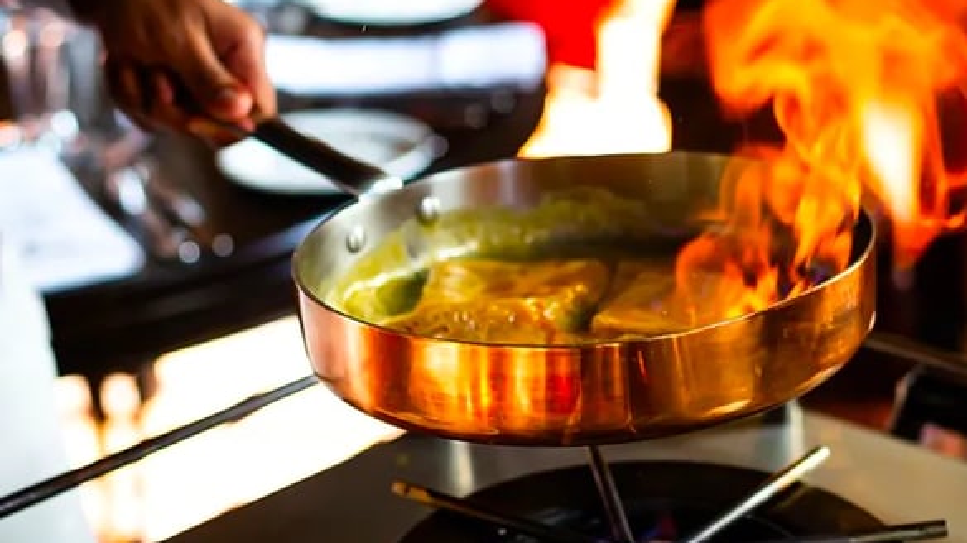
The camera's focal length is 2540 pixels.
Now determine: the white napkin at pixel x=408, y=62 or the copper pan at pixel x=572, y=371, which is farther from the camera?
the white napkin
Please compute the straight-line distance between the copper pan at pixel x=572, y=371 and the white napkin at pixel x=408, y=62.
1.00m
